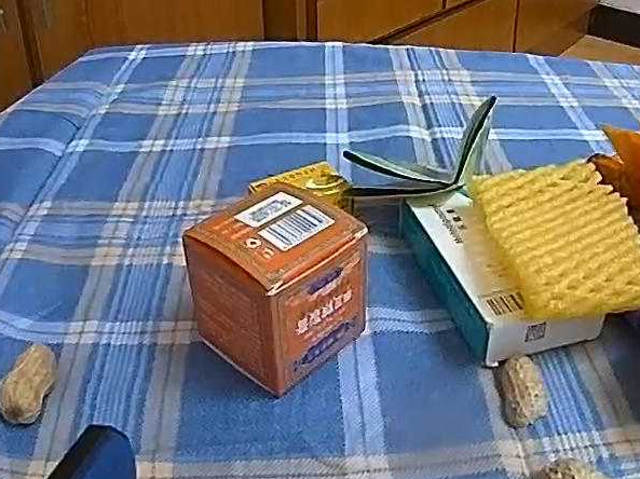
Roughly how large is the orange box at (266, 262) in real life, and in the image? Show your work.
Actual size ~ 6.2 cm
Edge pixels: (224, 207), (337, 352)
Size in pixels = sqrt((337 - 224)**2 + (352 - 207)**2) = 184 px
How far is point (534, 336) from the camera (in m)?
0.23
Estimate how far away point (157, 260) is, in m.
0.27
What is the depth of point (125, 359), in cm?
22.5
